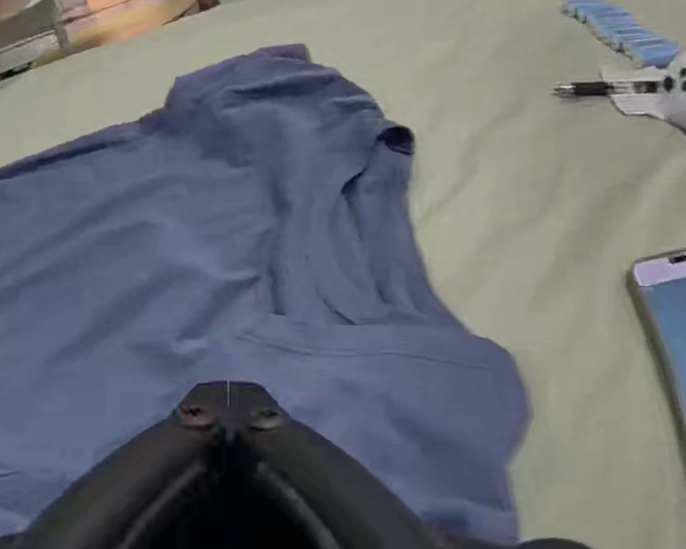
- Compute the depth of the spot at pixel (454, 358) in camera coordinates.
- The depth is 22.3 cm.
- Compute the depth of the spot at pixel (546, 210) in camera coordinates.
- The depth is 30.6 cm.
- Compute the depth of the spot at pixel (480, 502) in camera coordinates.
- The depth is 18.3 cm.
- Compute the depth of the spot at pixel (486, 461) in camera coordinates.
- The depth is 19.3 cm.
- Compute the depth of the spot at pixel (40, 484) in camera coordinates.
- The depth is 19.8 cm.
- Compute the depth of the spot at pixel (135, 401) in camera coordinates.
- The depth is 23.3 cm.
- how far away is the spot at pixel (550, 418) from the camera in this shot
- The depth is 21.6 cm.
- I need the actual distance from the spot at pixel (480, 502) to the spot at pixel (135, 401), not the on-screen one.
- About 17.7 cm, straight-line.
